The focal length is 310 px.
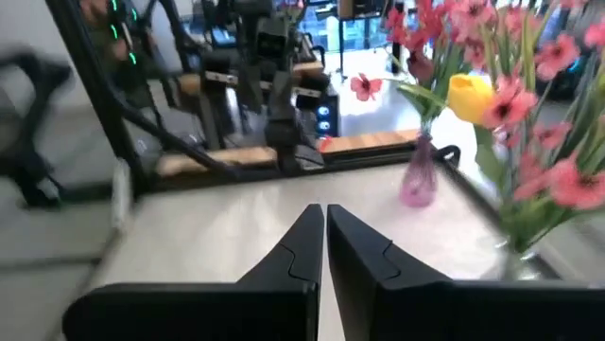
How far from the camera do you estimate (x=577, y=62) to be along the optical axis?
0.862 ft

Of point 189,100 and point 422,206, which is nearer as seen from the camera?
point 422,206

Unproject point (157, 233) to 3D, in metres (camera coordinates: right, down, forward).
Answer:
(-0.296, 0.134, 0.628)

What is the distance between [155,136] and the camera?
0.668 metres

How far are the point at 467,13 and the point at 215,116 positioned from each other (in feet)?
5.482

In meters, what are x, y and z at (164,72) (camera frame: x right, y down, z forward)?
(-0.792, -0.553, 1.771)

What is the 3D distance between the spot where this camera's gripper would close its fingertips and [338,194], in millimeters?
584

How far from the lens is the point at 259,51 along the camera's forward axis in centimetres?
43.9

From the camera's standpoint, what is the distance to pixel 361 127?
289.9 cm

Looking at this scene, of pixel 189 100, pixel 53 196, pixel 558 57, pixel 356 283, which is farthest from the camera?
pixel 189 100

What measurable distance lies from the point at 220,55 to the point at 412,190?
17.81 inches

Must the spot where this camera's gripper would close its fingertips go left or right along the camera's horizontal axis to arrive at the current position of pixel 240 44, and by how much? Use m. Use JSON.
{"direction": "left", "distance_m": 0.103}

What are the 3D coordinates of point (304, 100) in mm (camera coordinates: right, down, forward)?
(5, -105, 481)

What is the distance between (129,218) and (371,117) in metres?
2.682

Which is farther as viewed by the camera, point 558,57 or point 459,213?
point 459,213

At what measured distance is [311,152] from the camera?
0.776m

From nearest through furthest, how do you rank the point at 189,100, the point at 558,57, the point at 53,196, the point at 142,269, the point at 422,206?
1. the point at 558,57
2. the point at 142,269
3. the point at 422,206
4. the point at 53,196
5. the point at 189,100

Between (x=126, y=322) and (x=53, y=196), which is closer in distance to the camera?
(x=126, y=322)

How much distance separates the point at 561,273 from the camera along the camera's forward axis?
456mm

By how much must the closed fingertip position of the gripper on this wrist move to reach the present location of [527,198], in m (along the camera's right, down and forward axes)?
(0.193, 0.009, 0.163)

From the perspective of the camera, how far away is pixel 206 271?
0.533 m

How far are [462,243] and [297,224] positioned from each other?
54.6 cm

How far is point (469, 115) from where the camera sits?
0.796 ft

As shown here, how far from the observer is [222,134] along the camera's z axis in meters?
1.876

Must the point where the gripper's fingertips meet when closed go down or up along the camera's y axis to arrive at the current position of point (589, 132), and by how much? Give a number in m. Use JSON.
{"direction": "up", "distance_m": 0.047}

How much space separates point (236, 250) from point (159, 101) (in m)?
1.553

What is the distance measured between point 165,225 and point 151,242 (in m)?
0.049
